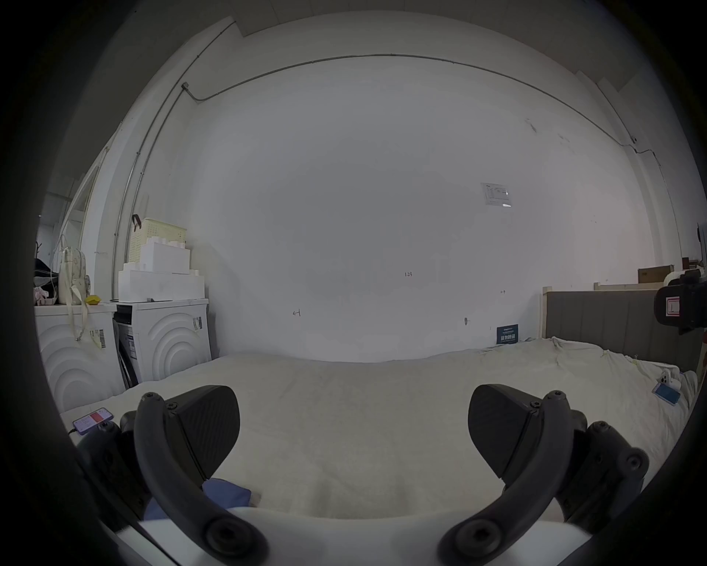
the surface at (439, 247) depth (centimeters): 112.5
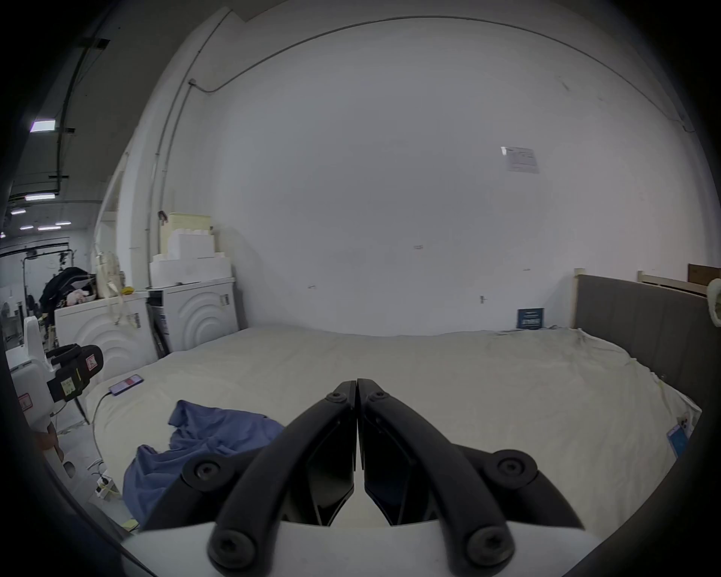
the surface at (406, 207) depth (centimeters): 107.8
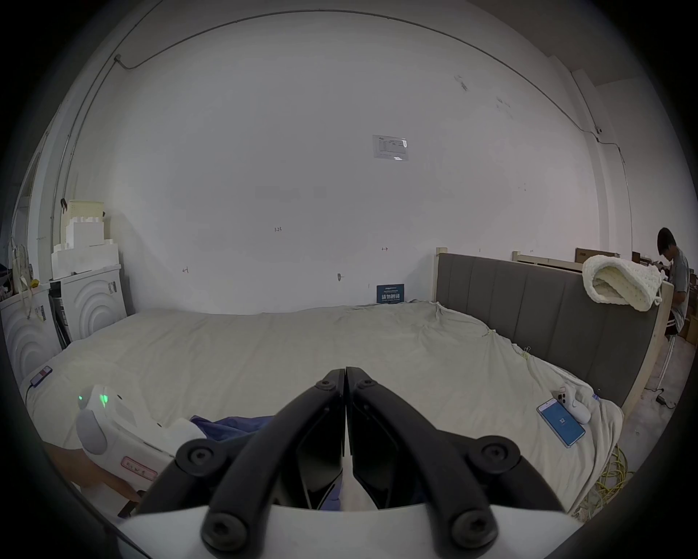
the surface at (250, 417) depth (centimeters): 36.5
